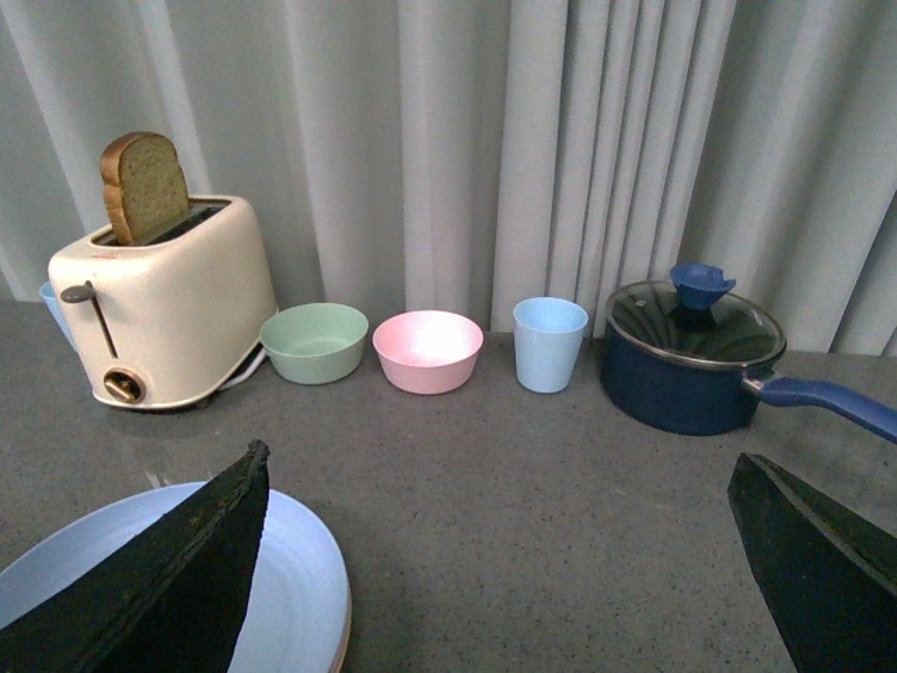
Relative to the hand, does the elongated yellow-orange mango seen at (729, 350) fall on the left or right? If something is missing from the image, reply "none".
none
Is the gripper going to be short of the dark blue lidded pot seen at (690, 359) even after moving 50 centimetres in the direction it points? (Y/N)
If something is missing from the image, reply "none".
N
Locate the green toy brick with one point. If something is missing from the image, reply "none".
none
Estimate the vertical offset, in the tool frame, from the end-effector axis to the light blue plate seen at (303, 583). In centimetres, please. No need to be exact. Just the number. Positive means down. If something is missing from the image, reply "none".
25
